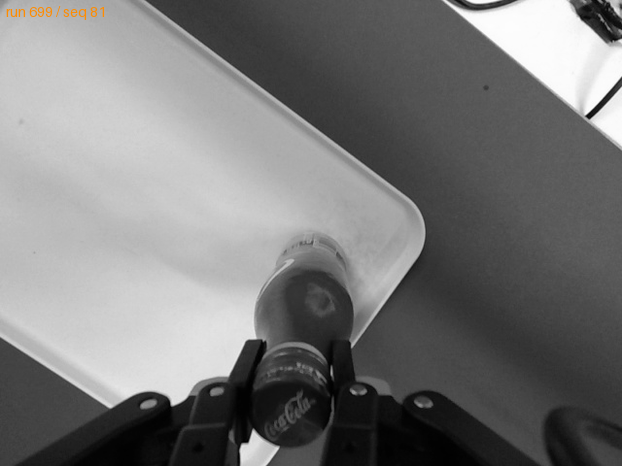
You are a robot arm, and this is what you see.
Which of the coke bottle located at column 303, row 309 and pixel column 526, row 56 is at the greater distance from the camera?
My answer is pixel column 526, row 56.

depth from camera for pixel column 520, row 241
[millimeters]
Roughly 321 mm from the viewpoint.

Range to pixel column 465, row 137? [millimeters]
I'd say 315 mm.

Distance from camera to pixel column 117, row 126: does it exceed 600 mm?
no

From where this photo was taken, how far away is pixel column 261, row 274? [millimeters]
Roughly 303 mm from the viewpoint.

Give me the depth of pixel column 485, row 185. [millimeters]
Looks like 318 mm.

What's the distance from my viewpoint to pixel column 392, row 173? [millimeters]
Depth: 311 mm.

